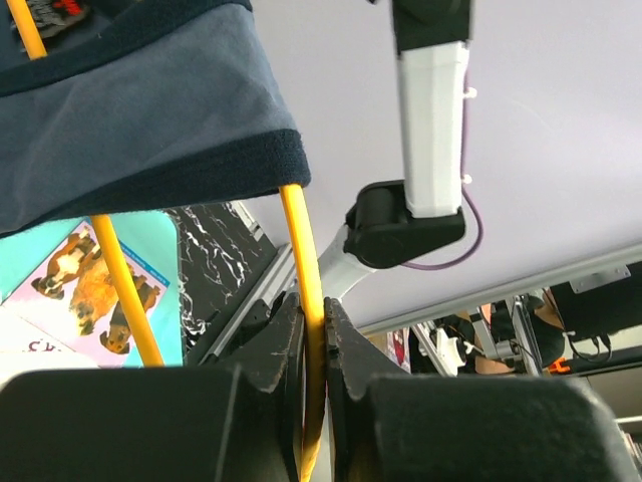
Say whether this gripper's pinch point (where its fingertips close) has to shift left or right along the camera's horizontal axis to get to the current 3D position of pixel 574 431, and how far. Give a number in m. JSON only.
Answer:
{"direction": "right", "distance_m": 0.021}

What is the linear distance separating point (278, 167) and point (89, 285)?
0.495 meters

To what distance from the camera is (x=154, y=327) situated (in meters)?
0.568

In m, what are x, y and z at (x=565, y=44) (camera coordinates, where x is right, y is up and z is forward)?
(0.396, 0.326, 0.631)

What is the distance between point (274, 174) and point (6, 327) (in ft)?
1.504

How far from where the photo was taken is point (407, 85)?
32.7 centimetres

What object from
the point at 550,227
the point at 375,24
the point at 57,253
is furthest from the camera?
the point at 550,227

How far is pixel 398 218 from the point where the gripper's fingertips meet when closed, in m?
0.300

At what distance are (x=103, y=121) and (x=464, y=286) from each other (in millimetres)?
869

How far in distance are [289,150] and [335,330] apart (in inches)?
2.18

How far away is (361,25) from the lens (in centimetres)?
69.2

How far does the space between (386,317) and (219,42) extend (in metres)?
0.913

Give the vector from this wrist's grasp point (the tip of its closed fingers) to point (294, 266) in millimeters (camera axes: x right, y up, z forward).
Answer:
(-64, -32, 769)

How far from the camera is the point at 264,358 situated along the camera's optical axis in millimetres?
82

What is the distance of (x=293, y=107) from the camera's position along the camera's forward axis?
0.792 m

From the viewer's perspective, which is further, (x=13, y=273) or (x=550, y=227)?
(x=550, y=227)

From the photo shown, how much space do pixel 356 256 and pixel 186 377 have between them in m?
0.429

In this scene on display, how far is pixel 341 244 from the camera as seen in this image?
489 millimetres

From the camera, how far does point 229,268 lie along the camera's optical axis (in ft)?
2.471

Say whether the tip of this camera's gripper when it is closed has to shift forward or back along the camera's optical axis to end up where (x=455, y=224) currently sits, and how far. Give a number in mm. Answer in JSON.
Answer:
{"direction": "forward", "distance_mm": 261}

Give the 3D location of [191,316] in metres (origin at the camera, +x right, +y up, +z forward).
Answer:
(-0.213, -0.117, 0.633)

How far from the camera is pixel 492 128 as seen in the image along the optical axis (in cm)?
71.7

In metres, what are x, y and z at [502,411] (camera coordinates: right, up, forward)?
(0.015, -0.013, 0.031)

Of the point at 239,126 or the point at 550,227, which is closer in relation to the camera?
the point at 239,126

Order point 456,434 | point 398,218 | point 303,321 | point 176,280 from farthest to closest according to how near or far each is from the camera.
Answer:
point 176,280, point 398,218, point 303,321, point 456,434

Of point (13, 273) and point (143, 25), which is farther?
point (13, 273)

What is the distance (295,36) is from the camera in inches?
28.63
